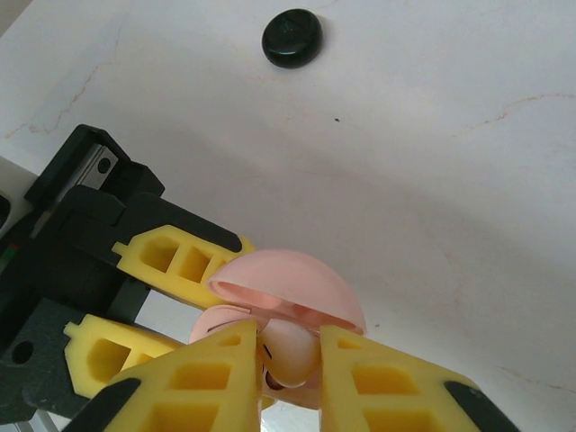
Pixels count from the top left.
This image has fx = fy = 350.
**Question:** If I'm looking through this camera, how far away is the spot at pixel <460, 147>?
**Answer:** about 223 mm

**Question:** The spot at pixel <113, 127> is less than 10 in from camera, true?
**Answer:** no

